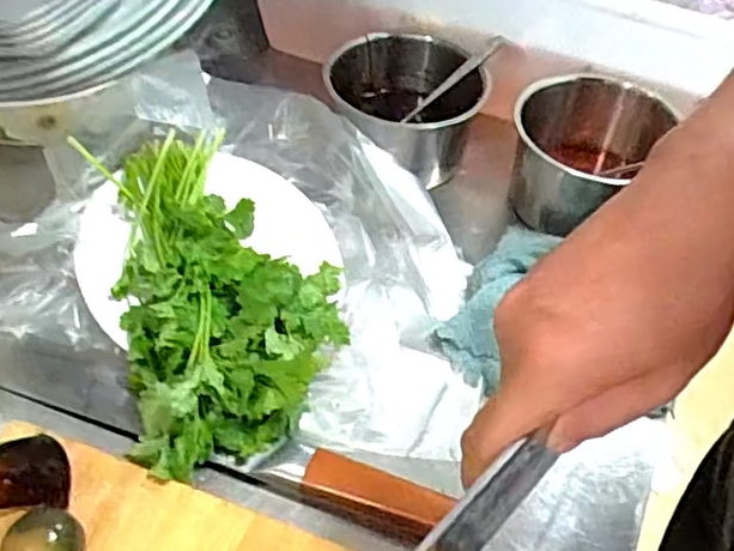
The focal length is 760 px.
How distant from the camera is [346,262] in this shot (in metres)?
0.56

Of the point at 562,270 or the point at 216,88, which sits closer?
the point at 562,270

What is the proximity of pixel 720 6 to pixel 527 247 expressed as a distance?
342 mm

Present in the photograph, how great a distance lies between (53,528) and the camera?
0.38 meters

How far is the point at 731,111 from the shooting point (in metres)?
0.28

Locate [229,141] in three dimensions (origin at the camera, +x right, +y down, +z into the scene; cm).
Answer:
(-11.6, -11.3, 64.0)

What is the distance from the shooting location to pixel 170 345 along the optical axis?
1.497ft

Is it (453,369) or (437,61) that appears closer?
(453,369)

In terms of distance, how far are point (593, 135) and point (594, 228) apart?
1.298 ft

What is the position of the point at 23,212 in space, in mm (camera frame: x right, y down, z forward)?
(-259, -47, 571)

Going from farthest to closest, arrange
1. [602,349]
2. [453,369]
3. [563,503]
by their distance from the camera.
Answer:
[453,369], [563,503], [602,349]

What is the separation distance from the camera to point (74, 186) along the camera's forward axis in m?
0.54

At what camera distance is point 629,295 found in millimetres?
264

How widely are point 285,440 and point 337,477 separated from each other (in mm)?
41

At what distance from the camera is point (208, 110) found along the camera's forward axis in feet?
2.11

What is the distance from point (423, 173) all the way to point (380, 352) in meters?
0.21

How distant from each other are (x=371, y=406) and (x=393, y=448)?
3.0 cm

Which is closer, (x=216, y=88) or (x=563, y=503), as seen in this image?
(x=563, y=503)

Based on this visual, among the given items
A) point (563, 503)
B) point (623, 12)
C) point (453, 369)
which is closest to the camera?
point (563, 503)

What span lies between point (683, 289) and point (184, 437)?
29.0cm

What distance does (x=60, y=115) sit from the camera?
573mm

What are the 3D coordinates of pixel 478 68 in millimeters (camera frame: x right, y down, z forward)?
(92, -170, 626)

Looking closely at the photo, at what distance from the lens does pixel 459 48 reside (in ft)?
2.12
